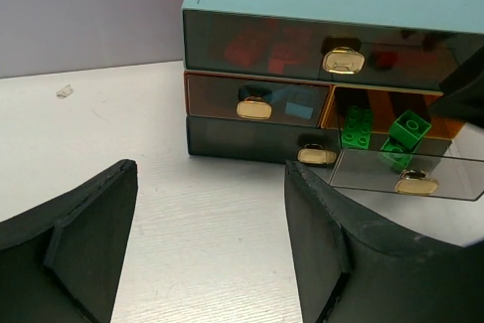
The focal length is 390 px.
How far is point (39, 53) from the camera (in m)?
0.62
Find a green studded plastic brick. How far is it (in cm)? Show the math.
Location: (407, 128)
Endpoints: (399, 142), (418, 116)
Span in pixels = sqrt((418 - 399)**2 + (142 - 116)**2) = 32 px
Physical span ~ 3.7 cm
Distance from the camera = focal length * physical span / span in pixels = 390 * 3.7 / 32 = 45.1 cm
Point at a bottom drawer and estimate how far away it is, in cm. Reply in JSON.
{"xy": [223, 138], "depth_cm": 51.1}
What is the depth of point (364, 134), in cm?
45.5
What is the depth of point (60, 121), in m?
0.58
